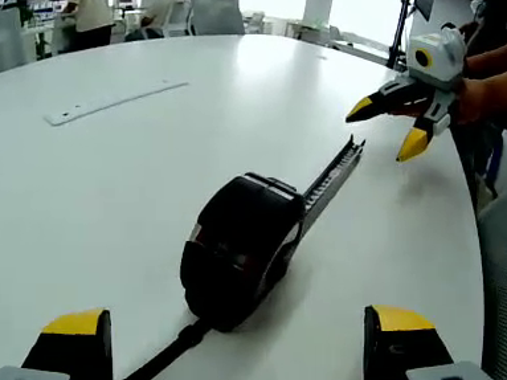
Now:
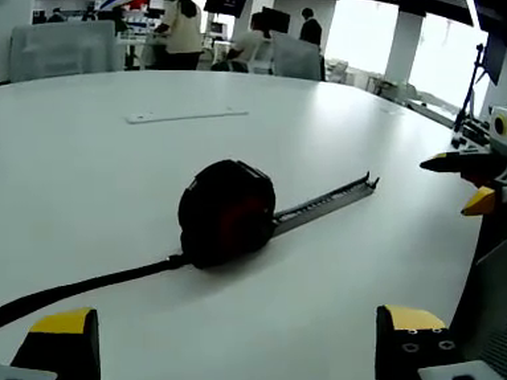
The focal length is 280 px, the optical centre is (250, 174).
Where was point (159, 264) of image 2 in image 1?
[175, 344]
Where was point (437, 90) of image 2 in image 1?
[360, 29]
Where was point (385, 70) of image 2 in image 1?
[303, 15]
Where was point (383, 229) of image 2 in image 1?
[389, 201]
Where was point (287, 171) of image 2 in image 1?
[263, 149]
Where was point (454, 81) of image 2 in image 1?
[377, 18]
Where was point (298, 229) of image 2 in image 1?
[311, 228]
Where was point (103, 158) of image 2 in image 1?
[34, 187]
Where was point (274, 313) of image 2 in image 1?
[337, 352]
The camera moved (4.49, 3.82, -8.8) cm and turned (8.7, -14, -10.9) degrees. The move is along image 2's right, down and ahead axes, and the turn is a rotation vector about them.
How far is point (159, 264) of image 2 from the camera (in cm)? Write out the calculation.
In image 1: (175, 344)
Lens distortion: too large to triangulate
Depth ~ 22.5 cm
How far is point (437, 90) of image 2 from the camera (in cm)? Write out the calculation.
In image 1: (360, 29)
Lens distortion: too large to triangulate
Depth ~ 434.0 cm
